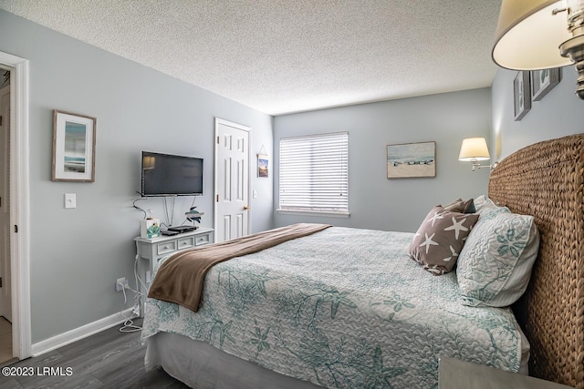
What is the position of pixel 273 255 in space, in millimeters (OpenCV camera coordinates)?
(-128, 419, 1931)

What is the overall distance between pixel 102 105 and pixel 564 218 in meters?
3.31

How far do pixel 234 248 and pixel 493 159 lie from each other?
3419 mm

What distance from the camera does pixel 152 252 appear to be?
2.71 meters

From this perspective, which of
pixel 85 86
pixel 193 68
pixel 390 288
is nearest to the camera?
pixel 390 288

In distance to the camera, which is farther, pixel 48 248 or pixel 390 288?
pixel 48 248

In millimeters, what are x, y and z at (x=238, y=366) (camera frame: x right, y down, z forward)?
(-293, 946, 1543)

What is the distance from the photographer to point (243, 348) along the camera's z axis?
58.3 inches

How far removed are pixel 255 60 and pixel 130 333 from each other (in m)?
2.88

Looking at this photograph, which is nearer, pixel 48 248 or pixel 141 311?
pixel 48 248

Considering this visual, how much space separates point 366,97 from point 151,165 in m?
3.04

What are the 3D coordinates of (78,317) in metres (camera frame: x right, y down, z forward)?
(-1.88, 1.08, 2.47)

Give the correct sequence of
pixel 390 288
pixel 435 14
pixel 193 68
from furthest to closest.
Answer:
pixel 193 68 > pixel 435 14 > pixel 390 288

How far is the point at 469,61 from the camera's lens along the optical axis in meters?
2.94

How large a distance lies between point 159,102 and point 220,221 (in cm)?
174

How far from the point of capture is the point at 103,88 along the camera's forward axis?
267 centimetres

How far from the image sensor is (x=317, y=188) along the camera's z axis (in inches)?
190

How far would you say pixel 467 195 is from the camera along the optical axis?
3793 millimetres

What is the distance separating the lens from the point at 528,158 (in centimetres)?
125

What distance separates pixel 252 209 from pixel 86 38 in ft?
9.77

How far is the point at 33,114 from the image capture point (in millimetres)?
2215

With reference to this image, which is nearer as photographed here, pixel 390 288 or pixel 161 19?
pixel 390 288

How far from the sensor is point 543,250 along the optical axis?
100 cm
